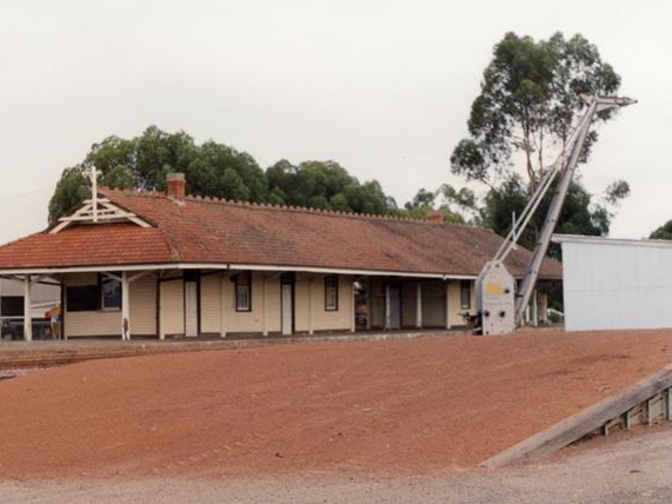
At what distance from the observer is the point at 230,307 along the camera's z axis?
107 ft

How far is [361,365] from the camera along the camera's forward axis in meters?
15.5

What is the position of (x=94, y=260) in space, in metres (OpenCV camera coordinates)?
(-6.83, 0.25, 30.26)

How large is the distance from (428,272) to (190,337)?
10983 millimetres

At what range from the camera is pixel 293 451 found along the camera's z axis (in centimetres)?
1114

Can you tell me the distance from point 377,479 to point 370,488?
1.56ft

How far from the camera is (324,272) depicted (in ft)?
113

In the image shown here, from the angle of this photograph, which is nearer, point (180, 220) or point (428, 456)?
point (428, 456)

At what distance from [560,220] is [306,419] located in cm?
4986

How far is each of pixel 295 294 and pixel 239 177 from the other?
23.1m

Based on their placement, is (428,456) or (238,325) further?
(238,325)

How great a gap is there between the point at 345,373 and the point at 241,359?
8.31 feet

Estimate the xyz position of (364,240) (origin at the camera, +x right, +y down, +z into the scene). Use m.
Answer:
(1.05, -0.41, 39.52)

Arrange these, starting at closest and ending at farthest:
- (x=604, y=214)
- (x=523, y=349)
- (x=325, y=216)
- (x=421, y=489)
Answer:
(x=421, y=489)
(x=523, y=349)
(x=325, y=216)
(x=604, y=214)

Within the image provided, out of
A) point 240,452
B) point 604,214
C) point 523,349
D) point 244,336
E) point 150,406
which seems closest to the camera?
point 240,452

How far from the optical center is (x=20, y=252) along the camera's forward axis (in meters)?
32.4

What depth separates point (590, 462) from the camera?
1065 centimetres

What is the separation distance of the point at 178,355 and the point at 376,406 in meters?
6.70

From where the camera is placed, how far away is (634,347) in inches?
605

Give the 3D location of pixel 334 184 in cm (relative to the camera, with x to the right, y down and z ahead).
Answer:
(-7, -413, 6531)

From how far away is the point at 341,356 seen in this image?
16.5 m

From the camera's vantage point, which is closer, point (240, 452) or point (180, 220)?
point (240, 452)

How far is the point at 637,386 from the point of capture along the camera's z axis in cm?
1279
